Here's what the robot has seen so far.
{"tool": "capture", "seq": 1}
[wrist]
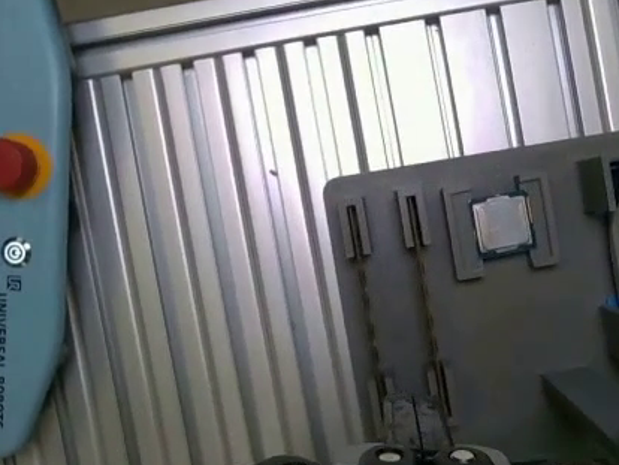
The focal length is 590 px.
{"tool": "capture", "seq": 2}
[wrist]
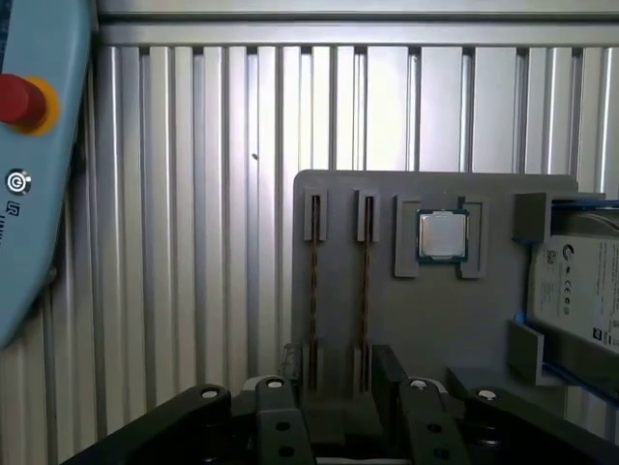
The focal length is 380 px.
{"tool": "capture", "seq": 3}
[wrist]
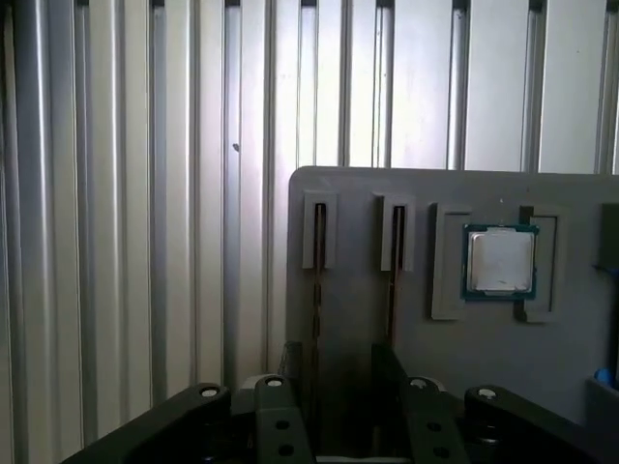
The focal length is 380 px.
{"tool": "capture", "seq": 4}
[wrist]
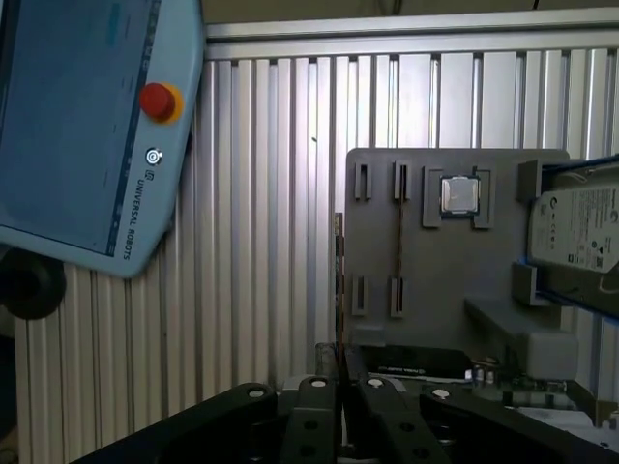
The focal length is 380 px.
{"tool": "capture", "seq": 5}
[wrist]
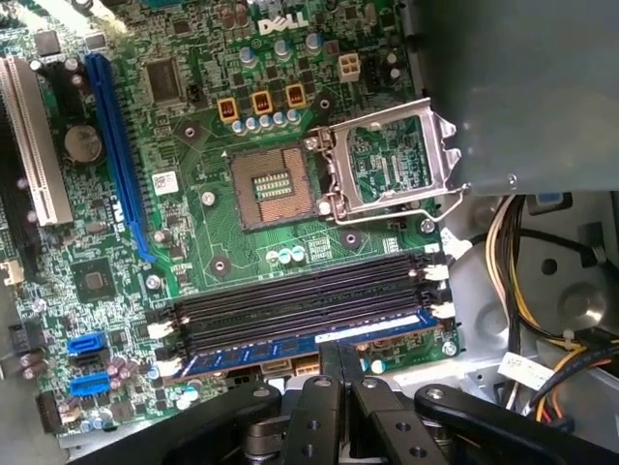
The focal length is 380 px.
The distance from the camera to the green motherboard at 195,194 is 21.2 cm.
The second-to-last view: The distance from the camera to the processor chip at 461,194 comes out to 35.0 cm.
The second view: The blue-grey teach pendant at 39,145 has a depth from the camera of 24.3 cm.
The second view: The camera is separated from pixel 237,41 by 27.8 cm.
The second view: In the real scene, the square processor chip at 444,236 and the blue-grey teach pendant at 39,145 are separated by 27.5 cm, point to point.
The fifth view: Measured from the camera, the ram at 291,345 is 19.4 cm away.
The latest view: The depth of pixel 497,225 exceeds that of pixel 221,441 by 11.2 cm.
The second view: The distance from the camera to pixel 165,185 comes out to 28.5 cm.
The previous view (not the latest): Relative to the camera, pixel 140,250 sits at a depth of 36.6 cm.
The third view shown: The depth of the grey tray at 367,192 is 19.4 cm.
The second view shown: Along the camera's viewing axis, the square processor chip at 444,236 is 26.7 cm out.
